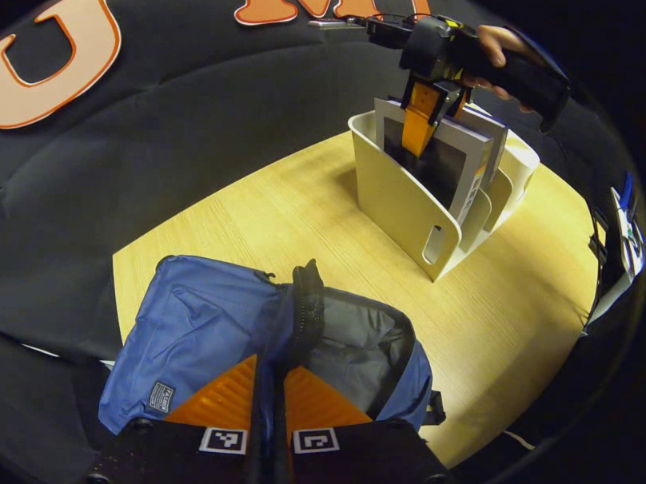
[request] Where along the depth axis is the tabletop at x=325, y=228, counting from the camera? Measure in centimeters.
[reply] Around 50.2 centimeters.
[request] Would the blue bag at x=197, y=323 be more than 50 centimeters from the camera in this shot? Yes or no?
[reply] No.
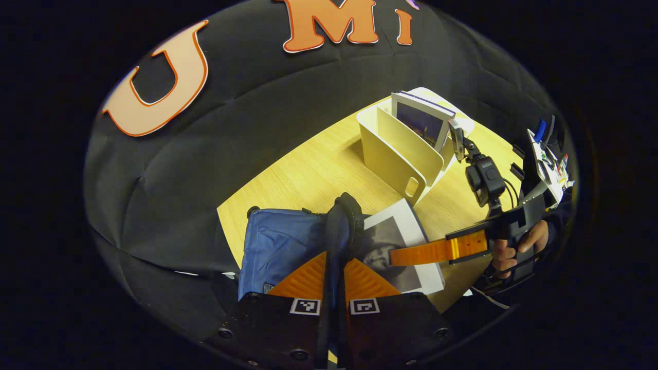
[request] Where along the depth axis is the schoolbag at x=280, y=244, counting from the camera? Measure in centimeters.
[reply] Around 34.8 centimeters.
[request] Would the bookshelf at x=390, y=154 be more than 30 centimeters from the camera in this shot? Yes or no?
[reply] Yes.
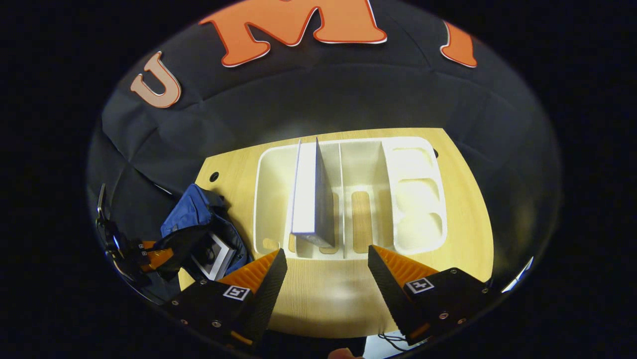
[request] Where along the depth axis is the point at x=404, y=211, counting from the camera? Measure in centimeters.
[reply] Around 22.9 centimeters.
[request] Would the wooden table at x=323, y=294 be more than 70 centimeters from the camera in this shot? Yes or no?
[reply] No.
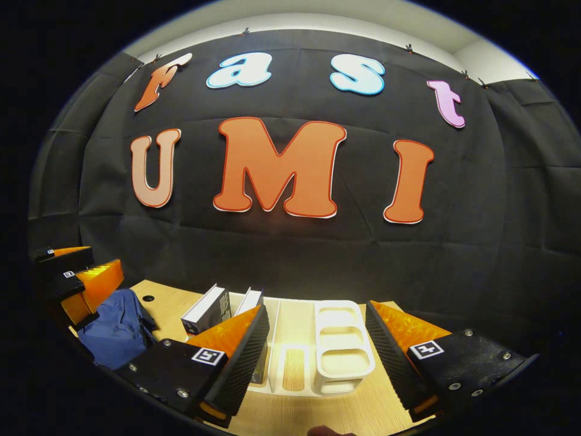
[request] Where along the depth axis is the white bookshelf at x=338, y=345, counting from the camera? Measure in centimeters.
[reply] Around 26.6 centimeters.
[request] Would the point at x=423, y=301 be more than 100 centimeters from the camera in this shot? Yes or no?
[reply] No.
